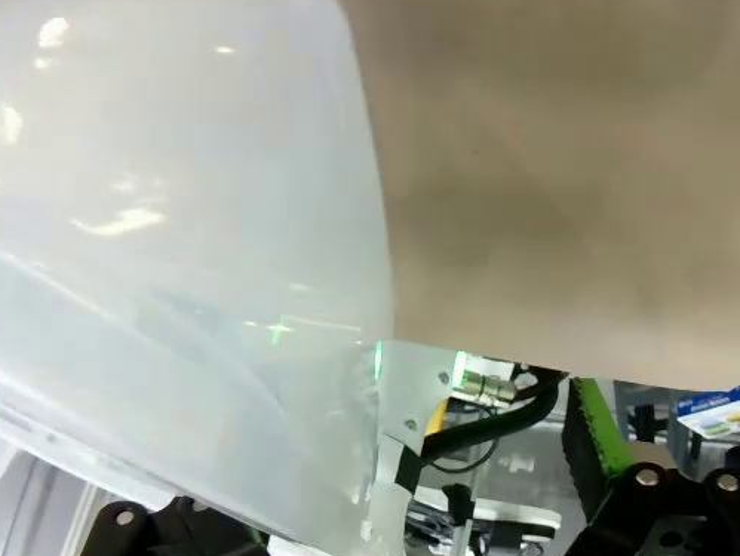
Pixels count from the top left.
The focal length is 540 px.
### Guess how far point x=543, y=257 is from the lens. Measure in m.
0.163

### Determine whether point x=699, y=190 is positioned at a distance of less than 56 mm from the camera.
no

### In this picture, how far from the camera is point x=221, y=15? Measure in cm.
10.8

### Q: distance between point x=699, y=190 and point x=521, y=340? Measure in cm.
10.3

